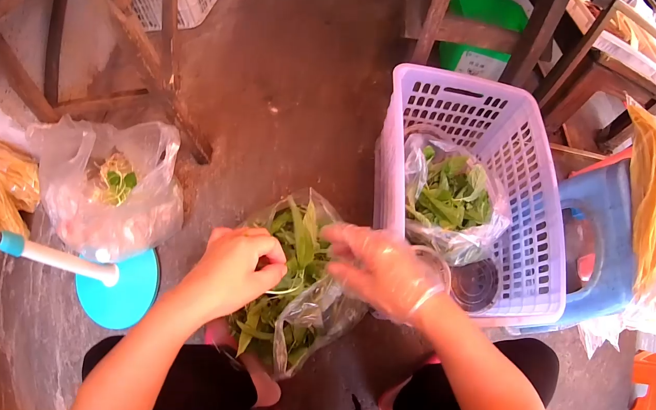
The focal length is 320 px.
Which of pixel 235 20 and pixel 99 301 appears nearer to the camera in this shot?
pixel 99 301

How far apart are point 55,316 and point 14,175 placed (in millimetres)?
424

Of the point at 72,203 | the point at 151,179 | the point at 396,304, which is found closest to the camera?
the point at 396,304

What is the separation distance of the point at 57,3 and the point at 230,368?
102.1cm

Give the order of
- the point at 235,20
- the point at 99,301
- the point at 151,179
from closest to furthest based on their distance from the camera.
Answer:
the point at 151,179 < the point at 99,301 < the point at 235,20

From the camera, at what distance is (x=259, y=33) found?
939 mm

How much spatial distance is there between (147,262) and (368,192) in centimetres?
58.0

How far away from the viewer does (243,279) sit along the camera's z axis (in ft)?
0.950

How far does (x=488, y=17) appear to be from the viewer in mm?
789

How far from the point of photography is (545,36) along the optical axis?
1.703 ft

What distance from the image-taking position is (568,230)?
79.1cm

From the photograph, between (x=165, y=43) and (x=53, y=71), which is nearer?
(x=165, y=43)

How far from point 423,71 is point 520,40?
0.959 feet

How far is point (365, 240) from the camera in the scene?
331 millimetres

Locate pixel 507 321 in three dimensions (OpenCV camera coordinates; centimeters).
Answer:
(29.2, 18.0, 42.8)

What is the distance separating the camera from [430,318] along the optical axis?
0.286 metres

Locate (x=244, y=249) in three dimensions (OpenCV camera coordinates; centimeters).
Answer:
(-7.8, 4.2, 29.2)

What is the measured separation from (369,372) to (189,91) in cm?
91.8

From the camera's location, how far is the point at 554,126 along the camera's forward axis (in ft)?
2.641

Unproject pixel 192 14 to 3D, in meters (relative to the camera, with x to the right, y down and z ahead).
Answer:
(-0.468, -0.693, 0.921)

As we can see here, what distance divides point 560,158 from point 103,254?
4.343ft

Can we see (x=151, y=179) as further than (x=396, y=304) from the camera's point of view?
Yes

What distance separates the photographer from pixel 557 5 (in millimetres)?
439
